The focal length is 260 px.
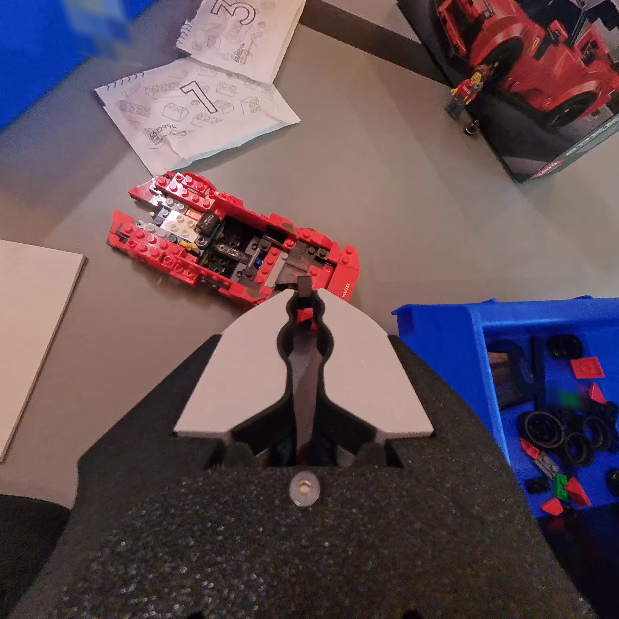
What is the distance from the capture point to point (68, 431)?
152mm

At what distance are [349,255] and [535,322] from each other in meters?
0.13

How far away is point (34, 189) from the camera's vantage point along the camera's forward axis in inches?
7.15

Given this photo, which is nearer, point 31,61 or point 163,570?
point 163,570

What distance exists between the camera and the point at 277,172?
8.65 inches

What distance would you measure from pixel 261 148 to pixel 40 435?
25.0 cm

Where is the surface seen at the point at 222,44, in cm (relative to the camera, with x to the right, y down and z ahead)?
(-7.9, -23.9, 23.5)

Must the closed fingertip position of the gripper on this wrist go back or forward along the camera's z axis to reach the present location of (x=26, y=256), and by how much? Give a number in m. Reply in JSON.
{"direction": "forward", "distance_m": 0.024}

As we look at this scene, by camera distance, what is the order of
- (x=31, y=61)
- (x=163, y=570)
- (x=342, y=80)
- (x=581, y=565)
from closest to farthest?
(x=163, y=570)
(x=581, y=565)
(x=31, y=61)
(x=342, y=80)

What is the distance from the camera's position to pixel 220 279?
0.550ft

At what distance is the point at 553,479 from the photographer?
19.0 cm

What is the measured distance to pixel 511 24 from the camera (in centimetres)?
22.1

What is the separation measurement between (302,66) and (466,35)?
16.1 centimetres

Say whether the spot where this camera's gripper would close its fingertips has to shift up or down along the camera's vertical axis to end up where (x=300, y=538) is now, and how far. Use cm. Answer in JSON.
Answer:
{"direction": "down", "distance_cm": 4.8}

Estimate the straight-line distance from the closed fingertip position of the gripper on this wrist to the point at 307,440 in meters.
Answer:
0.10

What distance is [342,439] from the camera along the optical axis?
7.2cm

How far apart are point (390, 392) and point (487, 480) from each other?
0.03m

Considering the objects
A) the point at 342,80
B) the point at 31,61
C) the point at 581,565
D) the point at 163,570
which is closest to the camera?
the point at 163,570

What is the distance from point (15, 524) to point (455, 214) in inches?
14.20

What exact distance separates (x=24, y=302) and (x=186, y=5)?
303 mm

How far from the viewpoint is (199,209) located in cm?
18.3

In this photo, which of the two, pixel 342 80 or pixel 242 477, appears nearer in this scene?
pixel 242 477

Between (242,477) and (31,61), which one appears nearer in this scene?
(242,477)

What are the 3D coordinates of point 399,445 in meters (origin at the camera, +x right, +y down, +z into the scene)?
(0.021, 0.032, 0.061)

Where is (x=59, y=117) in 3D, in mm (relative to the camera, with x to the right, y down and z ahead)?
(-190, -146, 198)

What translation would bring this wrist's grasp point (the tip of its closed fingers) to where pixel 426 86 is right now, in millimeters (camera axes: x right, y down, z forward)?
(126, -229, 133)

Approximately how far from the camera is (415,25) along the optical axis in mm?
291
